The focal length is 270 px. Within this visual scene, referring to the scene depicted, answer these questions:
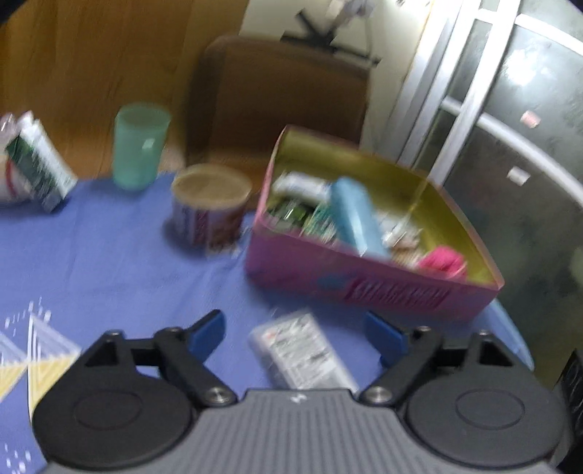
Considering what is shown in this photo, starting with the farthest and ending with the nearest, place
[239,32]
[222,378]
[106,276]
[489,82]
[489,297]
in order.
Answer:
[489,82] → [239,32] → [489,297] → [106,276] → [222,378]

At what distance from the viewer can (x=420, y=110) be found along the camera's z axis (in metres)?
0.561

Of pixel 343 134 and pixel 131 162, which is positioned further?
pixel 343 134

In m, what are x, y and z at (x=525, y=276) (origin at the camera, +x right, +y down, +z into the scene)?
(0.442, 0.052, 0.389)

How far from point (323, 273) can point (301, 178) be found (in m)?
0.203

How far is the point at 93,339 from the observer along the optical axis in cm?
16.2

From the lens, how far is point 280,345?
0.643 ft

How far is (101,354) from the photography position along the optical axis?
0.069 metres

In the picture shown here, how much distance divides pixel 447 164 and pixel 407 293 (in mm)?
396

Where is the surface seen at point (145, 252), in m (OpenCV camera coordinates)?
(-0.155, 0.003, 0.245)

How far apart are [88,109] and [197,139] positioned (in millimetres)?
207

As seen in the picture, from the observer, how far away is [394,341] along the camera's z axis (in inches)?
4.40

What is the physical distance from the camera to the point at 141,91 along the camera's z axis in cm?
32.3

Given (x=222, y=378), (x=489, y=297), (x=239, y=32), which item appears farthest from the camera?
(x=239, y=32)

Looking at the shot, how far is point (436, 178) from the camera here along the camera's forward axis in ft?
1.735

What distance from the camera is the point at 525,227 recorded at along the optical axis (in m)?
0.378

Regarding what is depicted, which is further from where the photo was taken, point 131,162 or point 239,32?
point 239,32

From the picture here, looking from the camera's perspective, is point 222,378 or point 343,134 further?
point 343,134

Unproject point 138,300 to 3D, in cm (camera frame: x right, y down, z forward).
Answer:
(-13.9, 4.3, 20.4)

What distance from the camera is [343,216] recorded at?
0.956 ft

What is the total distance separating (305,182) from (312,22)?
310mm

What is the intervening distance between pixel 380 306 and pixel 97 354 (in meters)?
0.254

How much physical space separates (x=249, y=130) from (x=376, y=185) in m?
0.265
